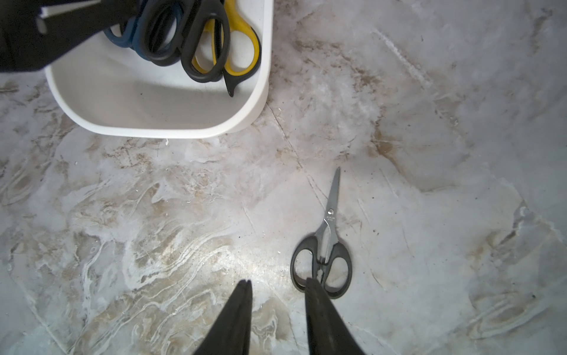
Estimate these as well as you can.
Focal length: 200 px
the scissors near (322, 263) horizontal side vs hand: right
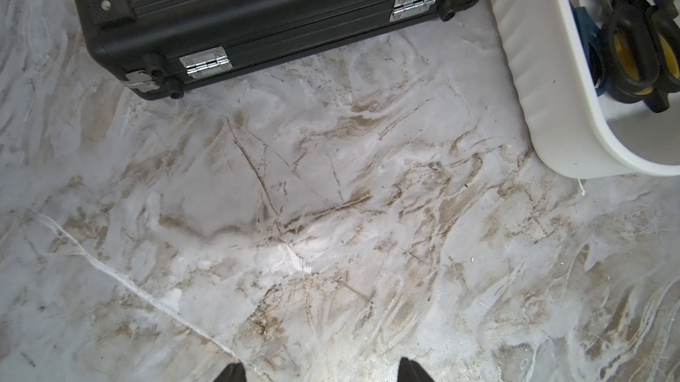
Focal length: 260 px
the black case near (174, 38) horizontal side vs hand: left
